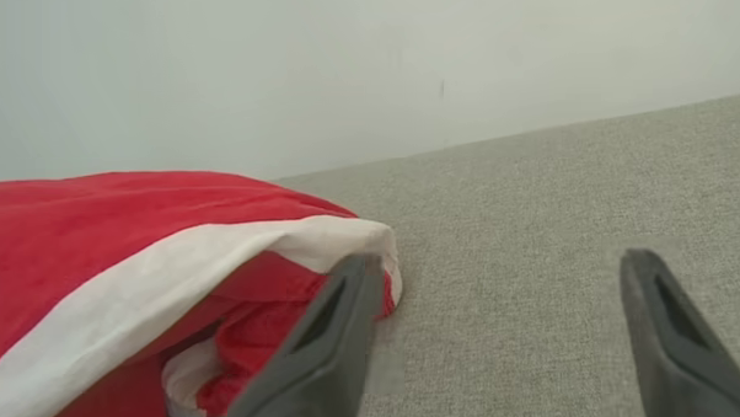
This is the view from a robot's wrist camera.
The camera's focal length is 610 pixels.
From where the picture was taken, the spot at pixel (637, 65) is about 505 mm away.
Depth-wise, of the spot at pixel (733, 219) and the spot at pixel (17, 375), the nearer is the spot at pixel (17, 375).
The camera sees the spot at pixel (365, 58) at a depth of 578 mm.
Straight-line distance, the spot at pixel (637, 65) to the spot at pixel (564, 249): 321 mm.
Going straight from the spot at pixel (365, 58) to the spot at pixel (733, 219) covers 401 mm.
